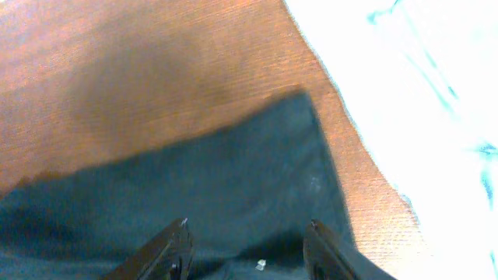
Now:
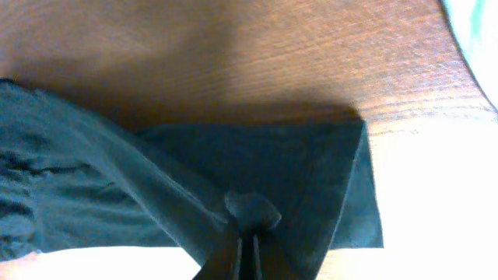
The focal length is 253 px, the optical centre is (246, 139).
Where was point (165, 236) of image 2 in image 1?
out of view
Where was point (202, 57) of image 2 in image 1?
[218, 211]
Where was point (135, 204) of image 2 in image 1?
out of view
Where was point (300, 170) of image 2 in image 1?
out of view
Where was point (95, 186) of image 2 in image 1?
out of view
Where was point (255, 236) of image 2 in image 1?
on the gripper
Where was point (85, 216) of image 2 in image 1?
out of view
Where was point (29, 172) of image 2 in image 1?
out of view
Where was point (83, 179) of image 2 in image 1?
out of view
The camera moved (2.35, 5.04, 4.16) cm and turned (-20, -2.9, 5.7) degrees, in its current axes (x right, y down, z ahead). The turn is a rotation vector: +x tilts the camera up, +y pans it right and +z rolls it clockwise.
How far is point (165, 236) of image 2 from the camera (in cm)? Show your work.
Match in image 1: out of view, so can't triangulate
Estimated depth ≈ 27.2 cm
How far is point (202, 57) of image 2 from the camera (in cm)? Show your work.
Match in image 1: (218, 211)
Lens distortion: small
Without the rotation = (218, 211) rotated by (20, 2.9, -5.7) degrees = (234, 123)
Shift in y = 123 − 57 = 66 px
Pixels from centre = 123 − 139 = -16 px
Depth = (focal length × move down − pixels from centre × move ahead) ÷ shift = (253 × 5.04 − (-16) × 4.16) ÷ 66 = (1275.12 − (-66.56)) ÷ 66 = 1341.68 ÷ 66 = 20.3 cm
